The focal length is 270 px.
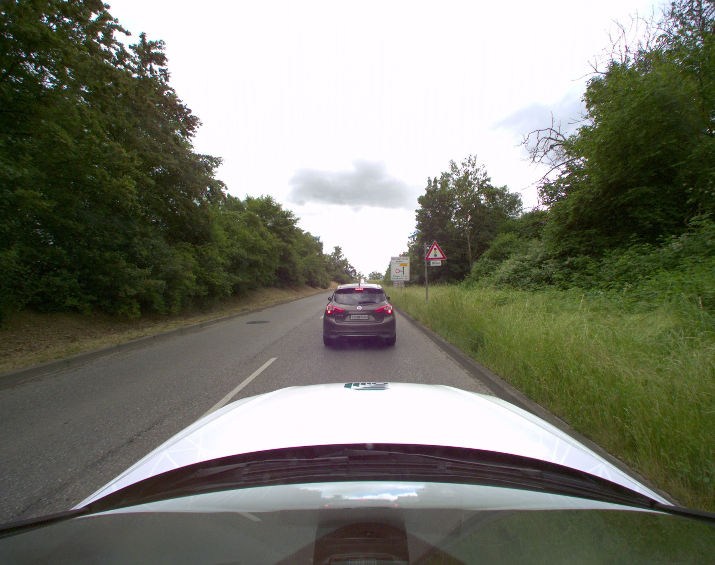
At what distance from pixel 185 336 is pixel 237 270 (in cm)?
757

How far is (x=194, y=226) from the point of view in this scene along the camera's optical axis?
12.0 meters

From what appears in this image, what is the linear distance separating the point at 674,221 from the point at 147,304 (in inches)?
783

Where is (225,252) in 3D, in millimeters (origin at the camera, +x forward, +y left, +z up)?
(13795, 7054, 1452)

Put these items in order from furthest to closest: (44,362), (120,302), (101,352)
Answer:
1. (120,302)
2. (101,352)
3. (44,362)

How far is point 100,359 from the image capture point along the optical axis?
17.7 ft

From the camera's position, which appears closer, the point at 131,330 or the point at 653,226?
the point at 131,330

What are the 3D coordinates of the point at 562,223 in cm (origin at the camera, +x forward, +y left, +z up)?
(1376, -1028, 293)

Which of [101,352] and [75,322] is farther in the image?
[75,322]

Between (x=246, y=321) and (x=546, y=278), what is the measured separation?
14161 mm

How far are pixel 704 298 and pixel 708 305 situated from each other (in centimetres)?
53

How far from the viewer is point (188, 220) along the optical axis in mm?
11297

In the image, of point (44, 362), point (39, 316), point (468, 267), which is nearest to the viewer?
point (44, 362)

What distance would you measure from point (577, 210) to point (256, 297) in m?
19.1

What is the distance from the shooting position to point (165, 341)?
700cm

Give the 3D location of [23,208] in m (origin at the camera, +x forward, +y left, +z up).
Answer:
(5.31, 6.72, 1.41)

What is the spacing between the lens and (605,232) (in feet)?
41.9

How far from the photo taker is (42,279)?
22.8ft

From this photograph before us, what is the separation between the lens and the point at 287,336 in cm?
768

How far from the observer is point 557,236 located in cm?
1363

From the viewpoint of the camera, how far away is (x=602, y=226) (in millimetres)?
12767

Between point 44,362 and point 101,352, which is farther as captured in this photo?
point 101,352

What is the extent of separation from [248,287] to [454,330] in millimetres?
17379
